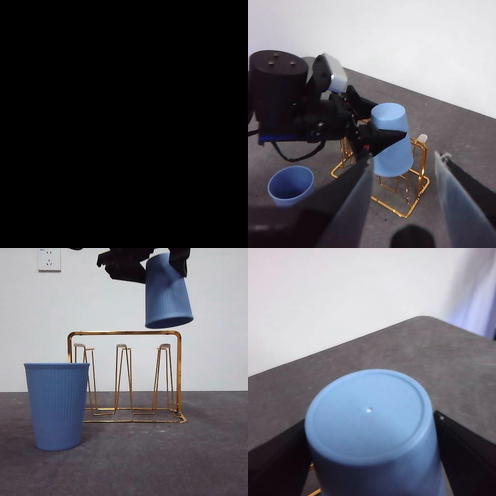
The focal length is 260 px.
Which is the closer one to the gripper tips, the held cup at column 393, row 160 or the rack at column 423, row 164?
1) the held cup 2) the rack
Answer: 1)
